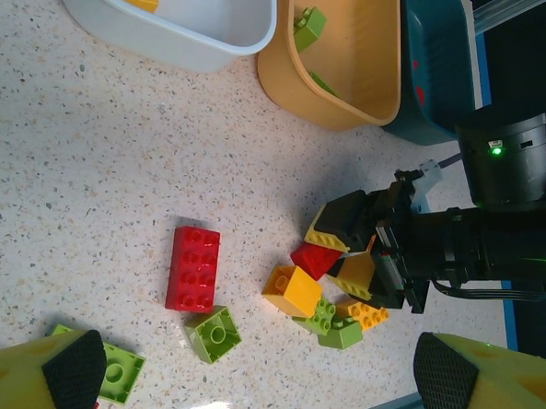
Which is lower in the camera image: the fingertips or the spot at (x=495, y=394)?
the spot at (x=495, y=394)
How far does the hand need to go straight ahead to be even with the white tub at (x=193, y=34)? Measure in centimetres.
20.5 cm
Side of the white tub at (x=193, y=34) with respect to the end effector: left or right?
left
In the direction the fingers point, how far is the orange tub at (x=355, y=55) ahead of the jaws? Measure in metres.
0.424 m
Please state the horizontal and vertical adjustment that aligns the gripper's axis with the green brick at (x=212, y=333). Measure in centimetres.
3.6 cm left, 13.3 cm down
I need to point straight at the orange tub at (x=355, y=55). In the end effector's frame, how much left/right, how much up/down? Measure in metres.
0.118 m right, 0.052 m up
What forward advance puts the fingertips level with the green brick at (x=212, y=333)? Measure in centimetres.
13.9 cm
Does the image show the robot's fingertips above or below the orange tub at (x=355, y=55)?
below
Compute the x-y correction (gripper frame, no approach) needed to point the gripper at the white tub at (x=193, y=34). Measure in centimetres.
4.6 cm left, 7.4 cm up
